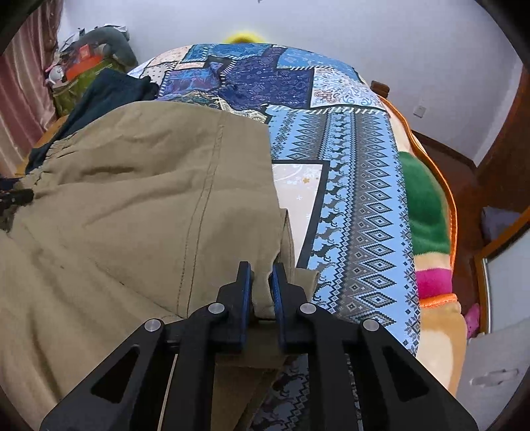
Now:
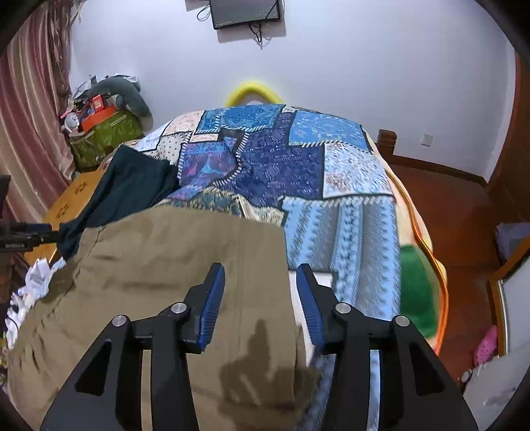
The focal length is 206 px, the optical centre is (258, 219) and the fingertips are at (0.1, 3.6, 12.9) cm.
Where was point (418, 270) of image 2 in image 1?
[422, 177]
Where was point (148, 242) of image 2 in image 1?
[115, 128]
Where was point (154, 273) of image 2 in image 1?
[116, 155]
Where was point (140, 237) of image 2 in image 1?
[108, 129]
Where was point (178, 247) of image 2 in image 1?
[146, 130]
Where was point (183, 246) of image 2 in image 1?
[152, 130]
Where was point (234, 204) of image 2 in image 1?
[213, 103]
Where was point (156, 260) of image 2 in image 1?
[121, 142]
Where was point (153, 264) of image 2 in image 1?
[116, 146]
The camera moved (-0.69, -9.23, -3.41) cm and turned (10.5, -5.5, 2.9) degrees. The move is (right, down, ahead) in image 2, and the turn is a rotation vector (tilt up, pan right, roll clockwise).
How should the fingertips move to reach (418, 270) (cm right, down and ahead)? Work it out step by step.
Same point in image 1: (422, 177)
Lens distortion: too large to triangulate
Estimated depth ≈ 19.3 cm
Right of the camera ≈ 20.1 cm
Down from the camera ≈ 6.4 cm
Offset = (right, down, depth) - fingertips = (20.1, 6.4, 19.3) - (0.1, 3.6, 12.9) = (20.0, 2.8, 6.4) cm
Is that point where the fingertips would close? no
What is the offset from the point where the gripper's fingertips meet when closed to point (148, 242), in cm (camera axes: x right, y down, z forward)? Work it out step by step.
Same point in image 1: (115, 128)
Lens distortion: too large to triangulate
Estimated depth ≈ 24.8 cm
Right of the camera ≈ -14.9 cm
Down from the camera ≈ 3.0 cm
Offset = (right, down, depth) - fingertips = (-14.9, 3.0, 24.8) - (0.1, 3.6, 12.9) = (-15.0, -0.6, 11.9) cm
Is that point where the fingertips would close? no
